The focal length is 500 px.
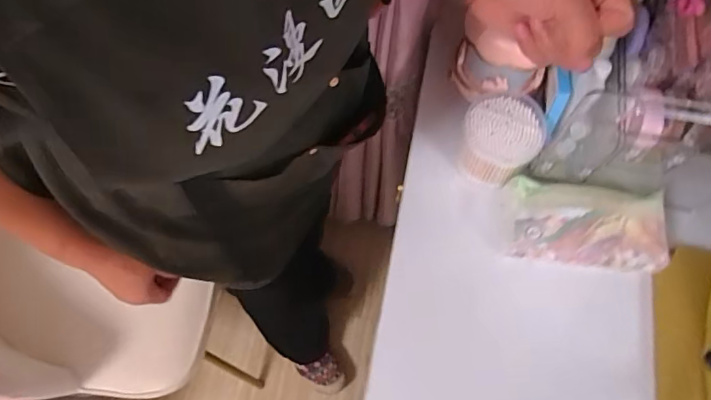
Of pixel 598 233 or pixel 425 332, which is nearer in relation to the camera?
pixel 598 233

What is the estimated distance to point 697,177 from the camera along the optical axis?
0.621 m

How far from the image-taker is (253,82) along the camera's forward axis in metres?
0.266

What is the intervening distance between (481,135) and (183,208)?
1.085ft

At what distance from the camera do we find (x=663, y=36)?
0.526m

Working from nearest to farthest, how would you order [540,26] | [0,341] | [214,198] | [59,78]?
1. [59,78]
2. [540,26]
3. [214,198]
4. [0,341]

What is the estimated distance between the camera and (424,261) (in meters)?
1.007

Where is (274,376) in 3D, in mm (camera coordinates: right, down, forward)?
(-199, 434, 1242)

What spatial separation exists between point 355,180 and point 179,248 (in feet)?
2.130

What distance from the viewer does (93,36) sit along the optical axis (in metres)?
0.200

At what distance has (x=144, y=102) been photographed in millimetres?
235

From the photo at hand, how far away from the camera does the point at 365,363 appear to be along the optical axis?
1.248 meters

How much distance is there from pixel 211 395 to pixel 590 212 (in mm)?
1037

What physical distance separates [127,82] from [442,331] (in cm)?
82.3

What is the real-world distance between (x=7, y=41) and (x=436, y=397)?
87.8 cm

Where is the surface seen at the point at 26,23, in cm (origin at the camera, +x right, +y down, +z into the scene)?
(-12.1, -6.5, 18.5)

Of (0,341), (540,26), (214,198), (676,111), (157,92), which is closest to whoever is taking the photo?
(157,92)

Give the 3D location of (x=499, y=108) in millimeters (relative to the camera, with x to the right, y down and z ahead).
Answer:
(168, -106, 587)

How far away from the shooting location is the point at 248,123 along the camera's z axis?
29.3 cm

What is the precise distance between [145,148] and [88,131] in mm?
32

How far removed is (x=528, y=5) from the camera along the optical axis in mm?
368

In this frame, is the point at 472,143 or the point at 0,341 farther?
the point at 0,341

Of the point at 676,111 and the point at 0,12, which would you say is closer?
the point at 0,12
